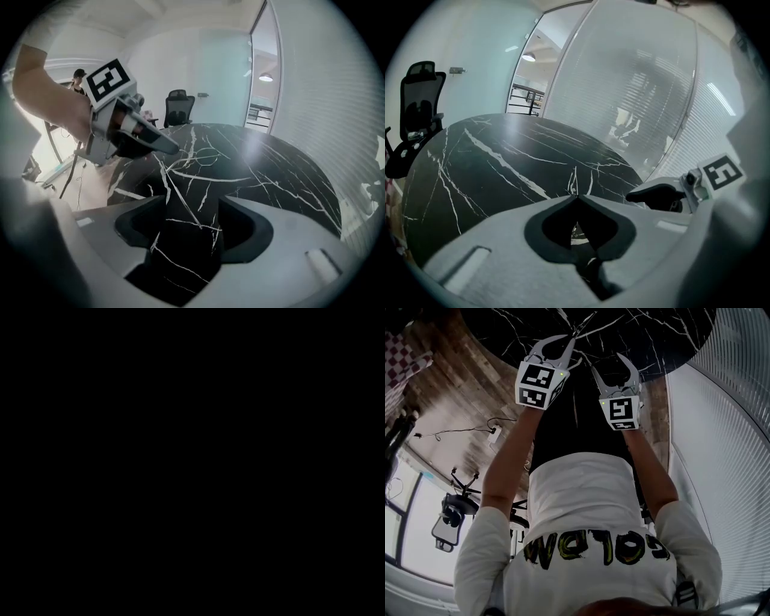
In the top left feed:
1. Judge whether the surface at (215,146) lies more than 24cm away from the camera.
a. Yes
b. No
a. Yes
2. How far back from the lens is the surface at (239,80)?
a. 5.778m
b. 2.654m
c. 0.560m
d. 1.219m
d. 1.219m
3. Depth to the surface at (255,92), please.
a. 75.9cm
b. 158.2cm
b. 158.2cm
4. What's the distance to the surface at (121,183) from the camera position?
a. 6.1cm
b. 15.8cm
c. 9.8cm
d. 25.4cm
b. 15.8cm
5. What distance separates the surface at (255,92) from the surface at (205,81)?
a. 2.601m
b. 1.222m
b. 1.222m
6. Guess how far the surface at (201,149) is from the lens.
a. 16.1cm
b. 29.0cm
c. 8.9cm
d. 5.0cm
b. 29.0cm
